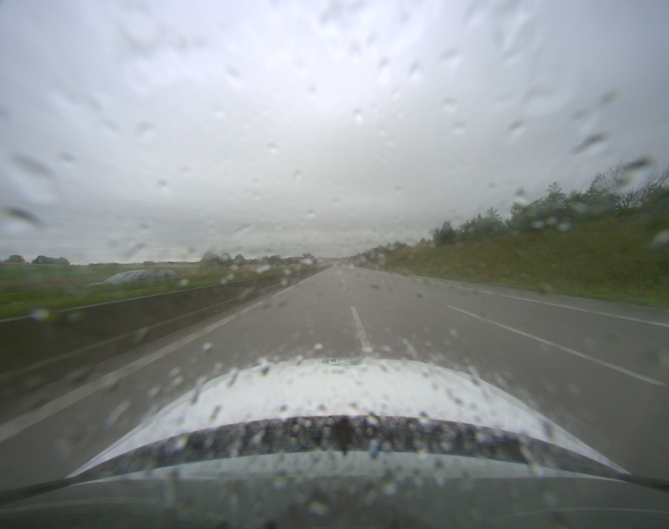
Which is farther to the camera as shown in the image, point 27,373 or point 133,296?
point 133,296

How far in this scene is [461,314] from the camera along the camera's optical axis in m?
7.39

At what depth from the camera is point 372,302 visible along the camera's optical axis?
987 cm

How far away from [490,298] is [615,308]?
11.8ft

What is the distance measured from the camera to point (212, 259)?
7232 centimetres

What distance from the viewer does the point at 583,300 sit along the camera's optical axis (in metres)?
9.79

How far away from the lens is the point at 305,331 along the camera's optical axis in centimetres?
588

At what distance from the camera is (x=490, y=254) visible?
99.2 feet

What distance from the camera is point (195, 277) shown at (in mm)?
11848

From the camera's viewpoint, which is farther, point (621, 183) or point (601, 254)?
point (621, 183)

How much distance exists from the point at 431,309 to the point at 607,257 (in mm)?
16012

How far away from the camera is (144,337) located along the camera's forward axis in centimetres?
509

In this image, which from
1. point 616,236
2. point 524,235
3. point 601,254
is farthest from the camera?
point 524,235

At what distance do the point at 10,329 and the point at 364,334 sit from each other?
5.27m

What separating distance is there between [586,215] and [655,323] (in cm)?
2567

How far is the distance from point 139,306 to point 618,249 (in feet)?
78.7

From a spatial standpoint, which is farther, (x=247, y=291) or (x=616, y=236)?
(x=616, y=236)

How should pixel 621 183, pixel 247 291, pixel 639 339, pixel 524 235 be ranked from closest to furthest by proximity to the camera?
1. pixel 639 339
2. pixel 247 291
3. pixel 621 183
4. pixel 524 235

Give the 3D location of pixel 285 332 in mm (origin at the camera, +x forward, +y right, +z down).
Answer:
(5776, -1247, 1578)

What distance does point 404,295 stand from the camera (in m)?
12.1

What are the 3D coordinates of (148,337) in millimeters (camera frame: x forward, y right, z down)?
(5071, -3859, 1493)

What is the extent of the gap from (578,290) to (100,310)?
684 inches

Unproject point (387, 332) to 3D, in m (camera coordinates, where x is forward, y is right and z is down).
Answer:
(5.80, 1.12, 1.59)
